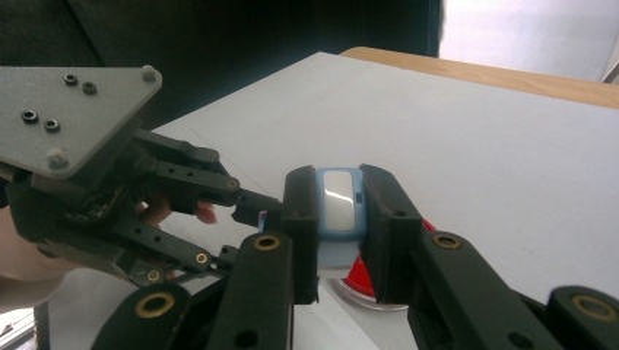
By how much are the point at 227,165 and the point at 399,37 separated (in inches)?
52.66

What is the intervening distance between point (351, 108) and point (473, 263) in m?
0.365

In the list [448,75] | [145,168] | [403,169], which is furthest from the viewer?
[448,75]

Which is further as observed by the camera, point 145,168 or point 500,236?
point 500,236

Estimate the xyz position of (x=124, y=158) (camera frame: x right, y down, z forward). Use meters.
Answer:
(-0.092, -0.009, 0.157)

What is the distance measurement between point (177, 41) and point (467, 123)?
98.0 cm

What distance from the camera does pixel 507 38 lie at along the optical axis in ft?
4.636

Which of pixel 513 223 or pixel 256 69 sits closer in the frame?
pixel 513 223

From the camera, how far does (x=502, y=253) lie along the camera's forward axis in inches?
8.35

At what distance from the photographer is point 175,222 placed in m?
0.304

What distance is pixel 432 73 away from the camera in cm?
48.2

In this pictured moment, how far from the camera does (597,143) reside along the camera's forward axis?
27.3 cm

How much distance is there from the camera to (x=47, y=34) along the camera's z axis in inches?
34.32

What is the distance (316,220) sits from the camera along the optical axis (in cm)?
7.6

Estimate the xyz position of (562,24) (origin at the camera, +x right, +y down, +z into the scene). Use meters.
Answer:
(1.023, -0.610, 1.264)

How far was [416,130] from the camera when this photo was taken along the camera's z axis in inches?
13.56

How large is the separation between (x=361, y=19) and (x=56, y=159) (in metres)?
1.415
